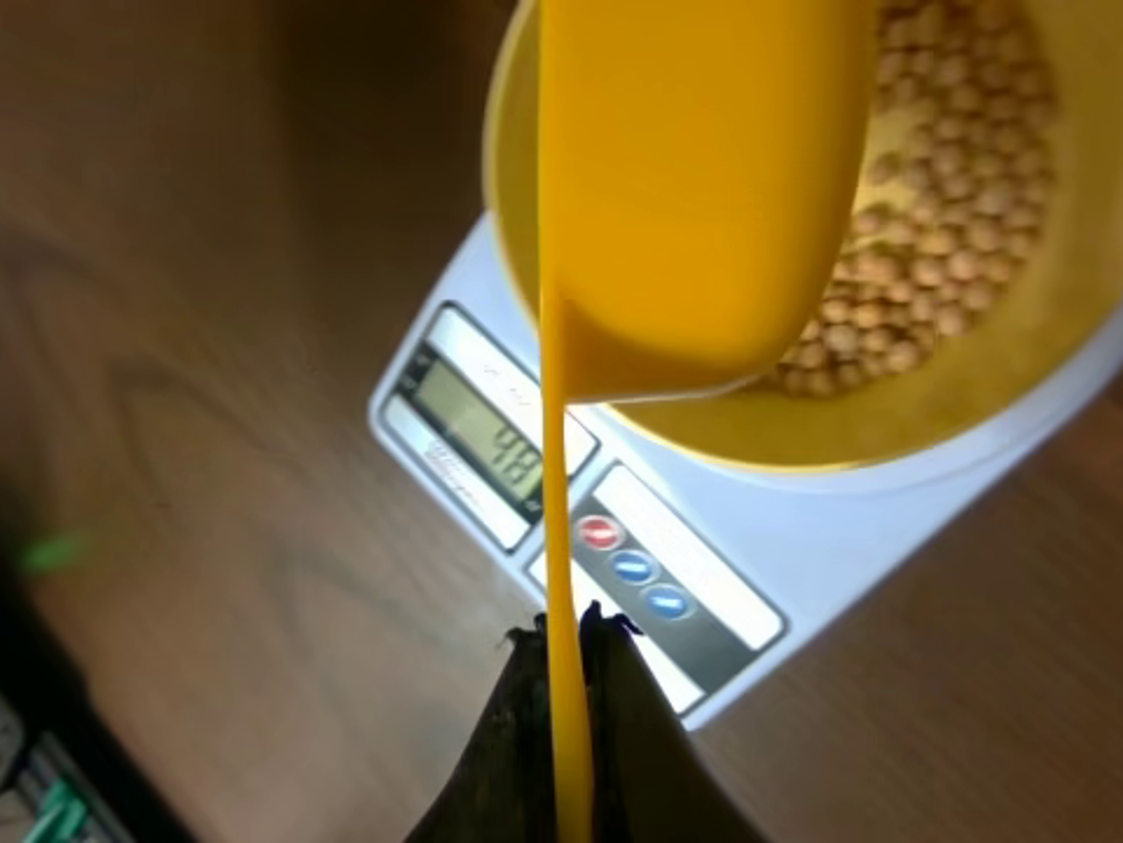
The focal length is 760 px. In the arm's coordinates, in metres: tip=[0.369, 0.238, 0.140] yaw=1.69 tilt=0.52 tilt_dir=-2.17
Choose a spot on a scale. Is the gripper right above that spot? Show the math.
Scale: pixel (733, 553)
Going straight down, the gripper lands at: (734, 507)
Error right in the image ≈ -0.001 m
Error up in the image ≈ -0.013 m
Image right, in the arm's axes = (cos(yaw), sin(yaw)) = (cos(1.69), sin(1.69)) = (-0.119, 0.993)
Image up, in the arm's axes = (-sin(yaw), cos(yaw)) = (-0.993, -0.119)
Move = error right × image right + error up × image up = -0.001 × (-0.119, 0.993) + (-0.013) × (-0.993, -0.119) = (0.013, 0.001) m
Target = tip + move = (0.369, 0.238) + (0.013, 0.001) = (0.382, 0.239) m
Length of the move = √(0.013² + 0.001²) = 0.013 m
Lined up (within 0.02 m)? 0.013 < 0.02, so yes
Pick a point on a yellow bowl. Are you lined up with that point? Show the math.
Yellow bowl: pixel (1035, 329)
Going straight down, the gripper lands at: (734, 507)
Error right in the image ≈ 0.065 m
Error up in the image ≈ 0.049 m
Image right, in the arm's axes = (cos(yaw), sin(yaw)) = (cos(1.69), sin(1.69)) = (-0.119, 0.993)
Image up, in the arm's axes = (-sin(yaw), cos(yaw)) = (-0.993, -0.119)
Move = error right × image right + error up × image up = 0.065 × (-0.119, 0.993) + 0.049 × (-0.993, -0.119) = (-0.056, 0.059) m
Target = tip + move = (0.369, 0.238) + (-0.056, 0.059) = (0.313, 0.297) m
Length of the move = √((-0.056)² + 0.059²) = 0.081 m
Lined up (within 0.02 m)? 0.081 ≥ 0.02, so no
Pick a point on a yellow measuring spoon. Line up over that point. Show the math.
Yellow measuring spoon: pixel (703, 92)
Going straight down, the gripper lands at: (734, 507)
Error right in the image ≈ 0.015 m, after correcting for the viewing angle (in raw pixels, the point is left of the landing spot)
Error up in the image ≈ 0.075 m
Image right, in the arm's axes = (cos(yaw), sin(yaw)) = (cos(1.69), sin(1.69)) = (-0.119, 0.993)
Image up, in the arm's axes = (-sin(yaw), cos(yaw)) = (-0.993, -0.119)
Move = error right × image right + error up × image up = 0.015 × (-0.119, 0.993) + 0.075 × (-0.993, -0.119) = (-0.076, 0.006) m
Target = tip + move = (0.369, 0.238) + (-0.076, 0.006) = (0.293, 0.244) m
Length of the move = √((-0.076)² + 0.006²) = 0.076 m
Lined up to begin with (within 0.02 m)? 0.076 ≥ 0.02, so no
